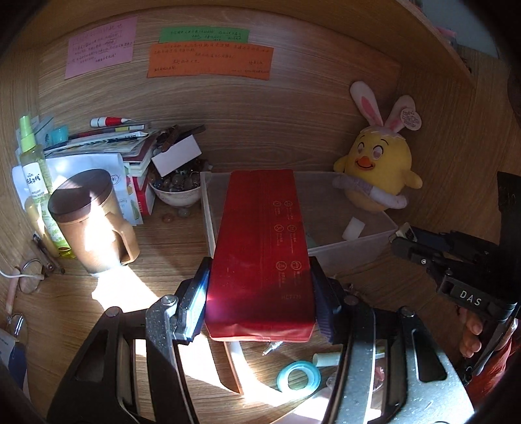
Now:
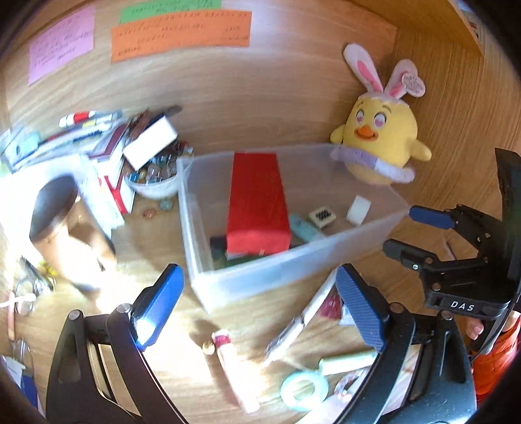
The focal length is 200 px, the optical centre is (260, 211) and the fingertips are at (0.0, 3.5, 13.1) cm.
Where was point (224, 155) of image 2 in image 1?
[242, 173]
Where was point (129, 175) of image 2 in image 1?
[154, 181]
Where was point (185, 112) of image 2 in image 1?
[209, 132]
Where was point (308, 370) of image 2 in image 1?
[303, 363]
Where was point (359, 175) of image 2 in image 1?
[357, 201]
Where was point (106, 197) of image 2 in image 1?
[132, 196]
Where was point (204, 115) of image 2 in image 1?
[225, 137]
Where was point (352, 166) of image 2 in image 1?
[350, 193]
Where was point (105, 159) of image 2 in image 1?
[136, 162]
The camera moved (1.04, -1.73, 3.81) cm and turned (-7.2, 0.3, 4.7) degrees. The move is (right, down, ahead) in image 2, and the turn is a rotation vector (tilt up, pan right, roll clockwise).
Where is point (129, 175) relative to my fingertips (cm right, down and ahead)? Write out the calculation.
Same point in image 1: (154, 181)
Lens distortion: too large to triangulate
Estimated depth ≈ 22.4 cm
Right of the camera ≈ -17.6 cm
Down from the camera ≈ -4.8 cm
Offset = (right, down, depth) − fingertips = (-17.6, -4.8, 22.4) − (0.0, 3.5, 13.1) = (-17.6, -8.3, 9.3) cm
Would closing now pinch that exact spot? no
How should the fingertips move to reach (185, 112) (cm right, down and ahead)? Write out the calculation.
Same point in image 1: (209, 132)
Lens distortion: too large to triangulate
Estimated depth ≈ 27.1 cm
Right of the camera ≈ -11.7 cm
Down from the camera ≈ -15.4 cm
Offset = (right, down, depth) − fingertips = (-11.7, -15.4, 27.1) − (0.0, 3.5, 13.1) = (-11.7, -18.9, 14.0) cm
Would closing now pinch that exact spot? no
